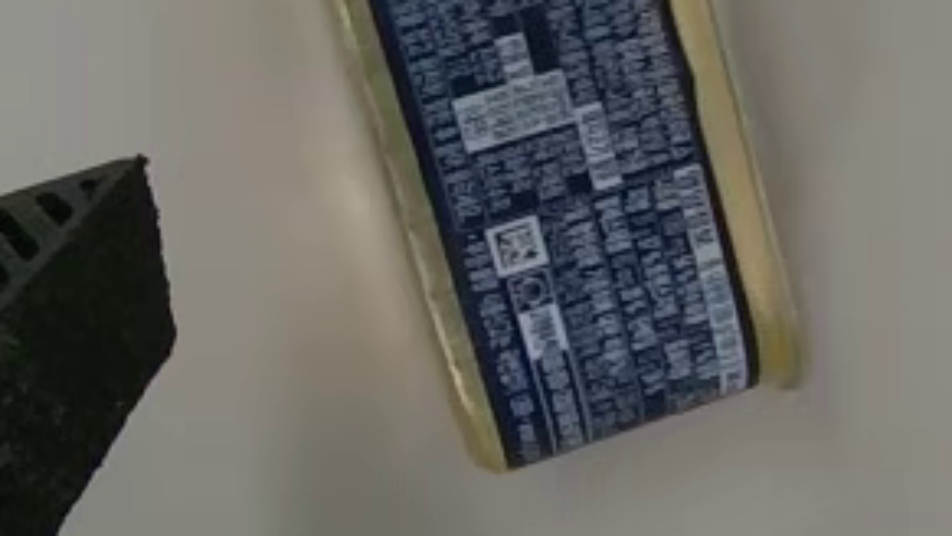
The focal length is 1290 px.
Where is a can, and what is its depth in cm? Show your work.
Position in the image: (557, 125)
Edges: (383, 160), (724, 56)
Size in pixels = sqrt((724 - 383)^2 + (160 - 56)^2) = 357 px
Physical size ≈ 4.9 cm
Distance from the camera = focal length * physical size / size in pixels = 1290 * 4.9 / 357 = 17.7 cm
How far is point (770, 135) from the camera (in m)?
0.247
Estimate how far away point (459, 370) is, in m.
0.180
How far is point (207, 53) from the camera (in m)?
0.213
